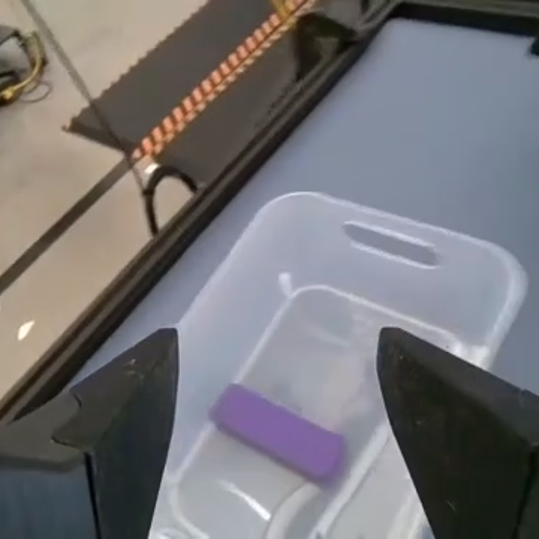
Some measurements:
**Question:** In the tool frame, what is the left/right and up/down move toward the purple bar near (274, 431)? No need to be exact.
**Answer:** right by 1 centimeter; down by 12 centimeters

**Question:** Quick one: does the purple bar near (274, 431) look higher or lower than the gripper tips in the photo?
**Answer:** lower

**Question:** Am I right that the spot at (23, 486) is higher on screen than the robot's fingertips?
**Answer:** no

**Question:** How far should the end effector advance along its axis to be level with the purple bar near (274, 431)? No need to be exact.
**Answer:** 13 centimeters

